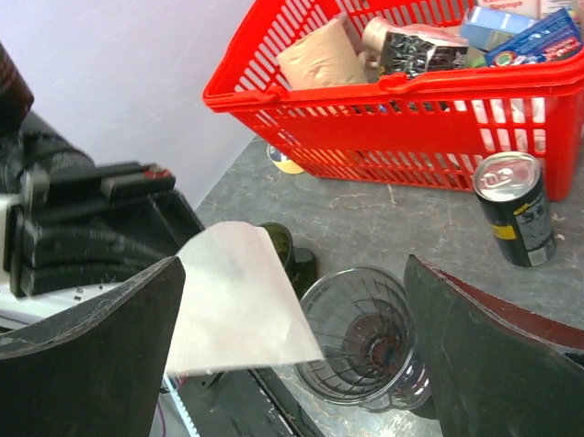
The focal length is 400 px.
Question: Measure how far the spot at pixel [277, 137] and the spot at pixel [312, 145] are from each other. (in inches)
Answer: Roughly 2.1 in

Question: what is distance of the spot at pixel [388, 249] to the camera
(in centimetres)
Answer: Roughly 54.6 cm

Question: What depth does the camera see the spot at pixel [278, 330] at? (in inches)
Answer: Roughly 9.6 in

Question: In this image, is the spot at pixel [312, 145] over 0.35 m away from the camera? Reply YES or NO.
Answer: YES

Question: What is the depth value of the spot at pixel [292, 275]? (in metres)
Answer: Roughly 0.585 m

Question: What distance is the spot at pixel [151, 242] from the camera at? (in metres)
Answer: Roughly 0.250 m

